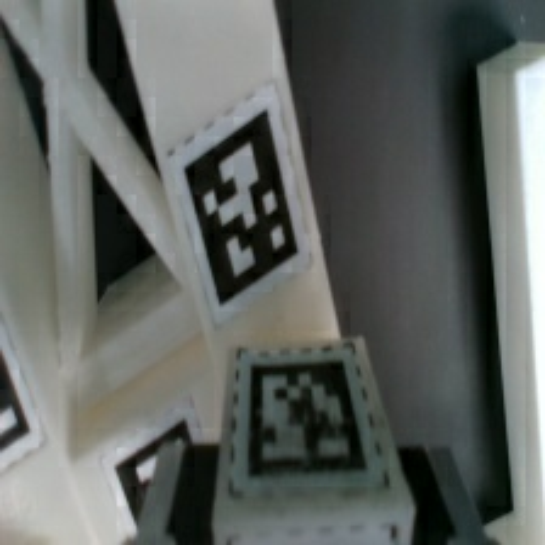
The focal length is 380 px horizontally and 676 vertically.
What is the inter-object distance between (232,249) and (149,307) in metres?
0.03

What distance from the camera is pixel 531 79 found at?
5.97 inches

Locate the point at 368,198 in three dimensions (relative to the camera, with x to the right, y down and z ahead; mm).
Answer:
(46, -20, 191)

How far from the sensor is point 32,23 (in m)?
0.10

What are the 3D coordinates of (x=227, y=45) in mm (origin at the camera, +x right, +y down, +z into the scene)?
(-11, -29, 90)

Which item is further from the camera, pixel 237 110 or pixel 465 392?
pixel 465 392

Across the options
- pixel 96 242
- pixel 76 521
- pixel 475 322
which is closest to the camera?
pixel 76 521

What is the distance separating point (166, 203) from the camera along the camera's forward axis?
110 millimetres

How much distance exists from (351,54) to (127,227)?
115 mm

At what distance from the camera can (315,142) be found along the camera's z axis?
18.5cm

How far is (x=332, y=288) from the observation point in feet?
0.65

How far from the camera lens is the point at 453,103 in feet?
0.60

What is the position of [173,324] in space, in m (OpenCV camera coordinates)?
(-0.030, 0.009, 0.114)

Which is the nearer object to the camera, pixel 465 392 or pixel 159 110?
pixel 159 110

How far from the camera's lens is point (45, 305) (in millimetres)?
113

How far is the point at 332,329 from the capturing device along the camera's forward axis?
4.10 inches

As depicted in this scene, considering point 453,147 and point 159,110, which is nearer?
point 159,110

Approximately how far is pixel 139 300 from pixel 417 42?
0.453 ft

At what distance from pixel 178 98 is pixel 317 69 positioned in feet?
0.33

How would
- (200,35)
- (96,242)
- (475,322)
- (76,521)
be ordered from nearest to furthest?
(200,35), (76,521), (96,242), (475,322)

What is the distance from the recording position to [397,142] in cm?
18.6

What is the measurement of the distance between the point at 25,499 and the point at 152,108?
0.253 feet
